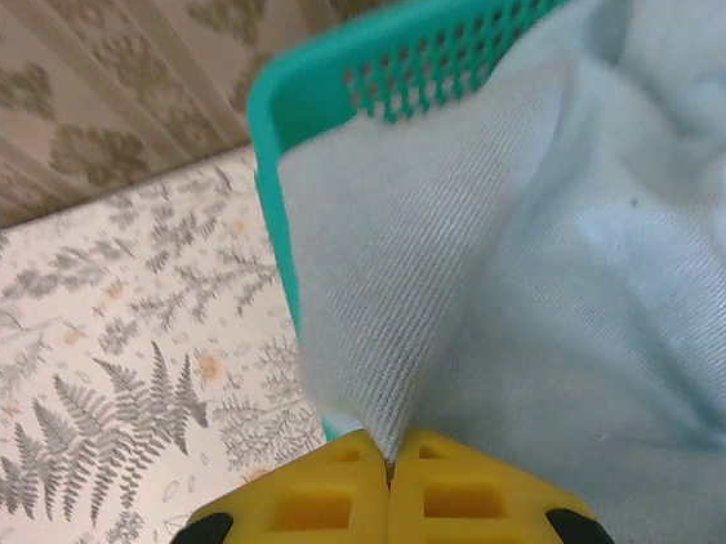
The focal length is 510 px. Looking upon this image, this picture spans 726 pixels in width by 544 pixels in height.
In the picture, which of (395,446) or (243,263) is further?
(243,263)

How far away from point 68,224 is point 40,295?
56 millimetres

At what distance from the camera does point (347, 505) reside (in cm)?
7.1

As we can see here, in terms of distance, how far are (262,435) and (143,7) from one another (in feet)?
0.826

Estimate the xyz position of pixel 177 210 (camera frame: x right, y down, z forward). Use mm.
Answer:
(-135, -45, 369)

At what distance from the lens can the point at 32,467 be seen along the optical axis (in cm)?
32.6

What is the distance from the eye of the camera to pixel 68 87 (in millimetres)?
313

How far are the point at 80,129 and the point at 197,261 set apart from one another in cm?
11.9

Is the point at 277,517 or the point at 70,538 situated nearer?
the point at 277,517

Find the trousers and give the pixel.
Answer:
(546, 213)

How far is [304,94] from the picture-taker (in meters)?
0.254

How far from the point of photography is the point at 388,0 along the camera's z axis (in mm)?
310

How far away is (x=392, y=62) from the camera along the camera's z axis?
0.844ft

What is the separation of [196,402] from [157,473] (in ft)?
0.151

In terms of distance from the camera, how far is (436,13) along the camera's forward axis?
243 millimetres

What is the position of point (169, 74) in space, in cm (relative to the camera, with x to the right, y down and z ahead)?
(-12.3, -12.6, 32.2)

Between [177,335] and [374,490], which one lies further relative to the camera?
[177,335]

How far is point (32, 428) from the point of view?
0.335m
